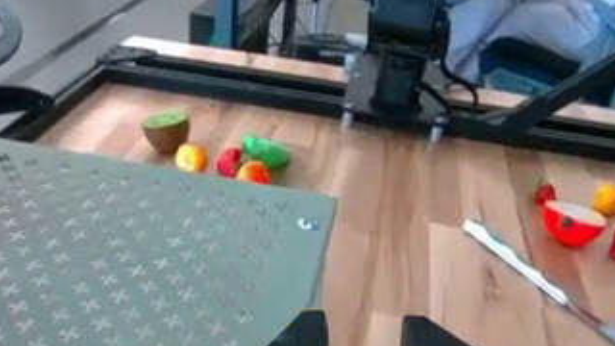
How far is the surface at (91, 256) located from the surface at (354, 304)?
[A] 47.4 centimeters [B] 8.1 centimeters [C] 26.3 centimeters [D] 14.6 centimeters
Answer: [C]
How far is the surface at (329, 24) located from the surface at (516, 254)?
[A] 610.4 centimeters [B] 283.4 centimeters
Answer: [B]
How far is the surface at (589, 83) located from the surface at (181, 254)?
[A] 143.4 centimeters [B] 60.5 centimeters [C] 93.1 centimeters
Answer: [B]
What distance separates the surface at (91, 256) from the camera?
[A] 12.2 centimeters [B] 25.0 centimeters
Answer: [B]
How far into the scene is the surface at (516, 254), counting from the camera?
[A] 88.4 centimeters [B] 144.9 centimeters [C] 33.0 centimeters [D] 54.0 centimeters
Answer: [D]
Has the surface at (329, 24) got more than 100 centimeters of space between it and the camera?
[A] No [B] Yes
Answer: [B]
